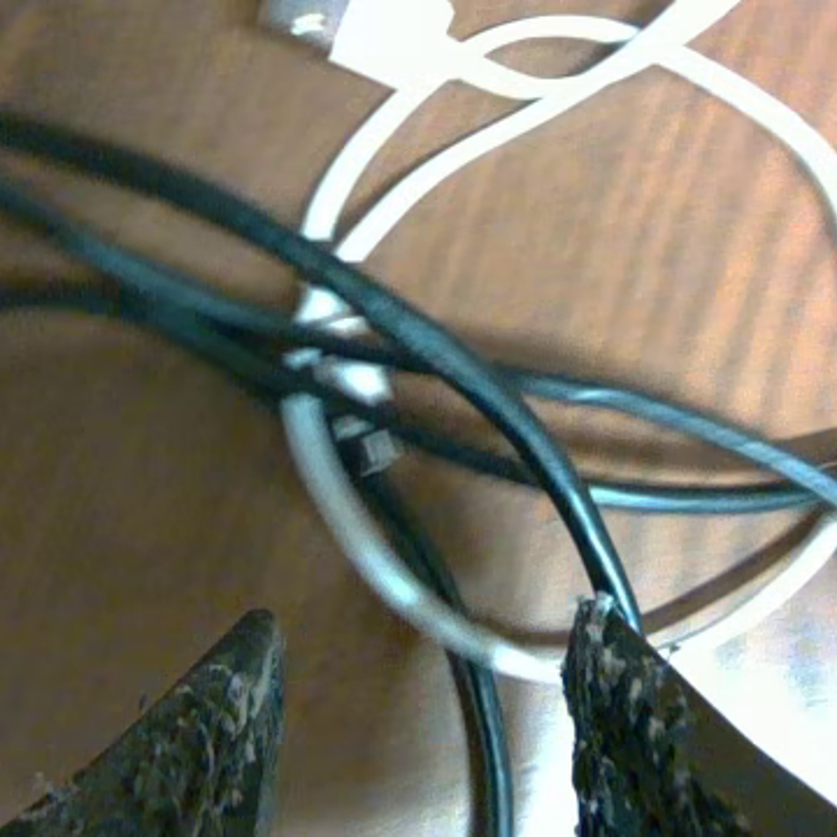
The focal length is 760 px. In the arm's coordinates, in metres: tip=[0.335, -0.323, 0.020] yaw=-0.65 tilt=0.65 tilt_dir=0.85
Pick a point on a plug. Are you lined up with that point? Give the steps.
Plug: pixel (384, 38)
Spot straight below the gripper: (400, 668)
Gap right in the picture ~ -0.005 m
Gap up in the picture ~ 0.109 m
Picture right, in the arm's axes = (cos(yaw), sin(yaw)) = (cos(-0.65), sin(-0.65)) = (0.796, -0.605)
Picture up, in the arm's axes = (-sin(yaw), cos(yaw)) = (0.605, 0.796)
Move = gap right * picture right + gap up * picture up = -0.005 * (0.796, -0.605) + 0.109 * (0.605, 0.796) = (0.062, 0.090) m
Goal = tip + move = (0.335, -0.323) + (0.062, 0.090) = (0.397, -0.233) m
Length of the move = sqrt(0.062**2 + 0.090**2) = 0.109 m
Lined up (within 0.02 m)? 0.109 >= 0.02, so no
